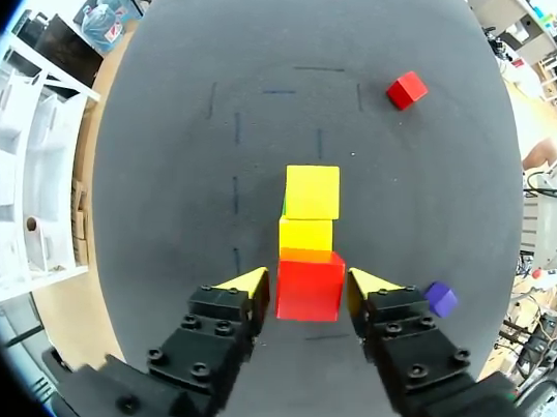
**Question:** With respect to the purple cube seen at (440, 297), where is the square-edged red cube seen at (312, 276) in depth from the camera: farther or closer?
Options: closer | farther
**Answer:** closer

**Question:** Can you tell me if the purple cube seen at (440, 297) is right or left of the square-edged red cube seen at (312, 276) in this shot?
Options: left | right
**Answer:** right

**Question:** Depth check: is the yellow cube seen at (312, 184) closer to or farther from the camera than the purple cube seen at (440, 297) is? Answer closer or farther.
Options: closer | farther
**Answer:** closer

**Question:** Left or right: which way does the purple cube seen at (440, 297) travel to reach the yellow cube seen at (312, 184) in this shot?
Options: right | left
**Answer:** left

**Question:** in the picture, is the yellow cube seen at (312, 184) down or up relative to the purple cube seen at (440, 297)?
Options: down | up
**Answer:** up

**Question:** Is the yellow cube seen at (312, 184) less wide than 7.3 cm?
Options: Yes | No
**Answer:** Yes

